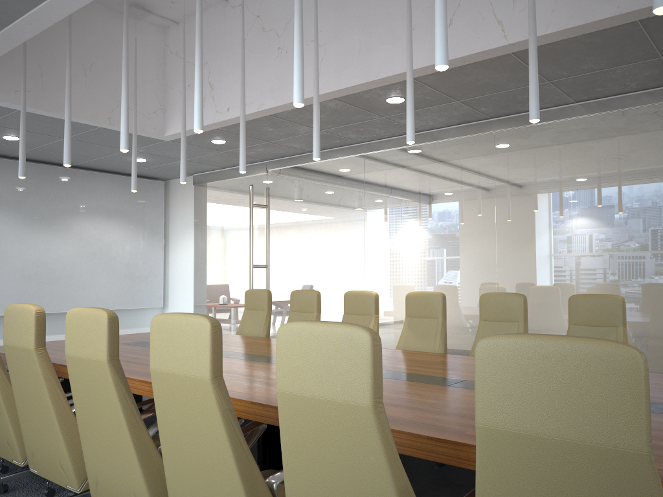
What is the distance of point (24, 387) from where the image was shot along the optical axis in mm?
3574

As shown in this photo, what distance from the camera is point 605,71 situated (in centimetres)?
549

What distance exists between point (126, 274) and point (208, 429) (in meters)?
8.86

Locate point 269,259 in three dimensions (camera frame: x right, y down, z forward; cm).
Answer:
(-103, 19, 957)

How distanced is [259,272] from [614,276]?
553 cm

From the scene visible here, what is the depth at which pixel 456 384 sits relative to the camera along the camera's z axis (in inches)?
138

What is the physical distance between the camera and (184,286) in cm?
1107

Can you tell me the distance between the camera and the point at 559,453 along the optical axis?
57.8 inches

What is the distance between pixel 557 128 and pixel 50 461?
19.7ft

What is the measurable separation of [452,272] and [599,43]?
3.39 metres

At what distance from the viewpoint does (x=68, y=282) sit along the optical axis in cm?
980

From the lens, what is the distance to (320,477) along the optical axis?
2.05 metres

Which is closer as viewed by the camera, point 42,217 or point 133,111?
point 133,111

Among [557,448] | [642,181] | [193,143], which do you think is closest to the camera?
[557,448]

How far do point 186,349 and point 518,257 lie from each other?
5.30 metres

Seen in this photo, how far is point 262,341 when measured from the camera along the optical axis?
19.4ft

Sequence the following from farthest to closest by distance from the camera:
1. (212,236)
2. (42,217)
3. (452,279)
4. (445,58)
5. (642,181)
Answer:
(212,236) > (42,217) > (452,279) > (642,181) > (445,58)

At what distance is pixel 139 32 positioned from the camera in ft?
25.0

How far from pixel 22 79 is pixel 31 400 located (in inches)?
160

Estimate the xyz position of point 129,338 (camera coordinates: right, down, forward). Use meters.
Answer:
(-2.20, 0.98, 6.23)

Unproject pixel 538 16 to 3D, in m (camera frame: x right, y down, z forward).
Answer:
(1.67, -1.88, 4.64)

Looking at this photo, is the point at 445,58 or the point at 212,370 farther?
the point at 445,58

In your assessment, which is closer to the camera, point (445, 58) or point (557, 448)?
point (557, 448)
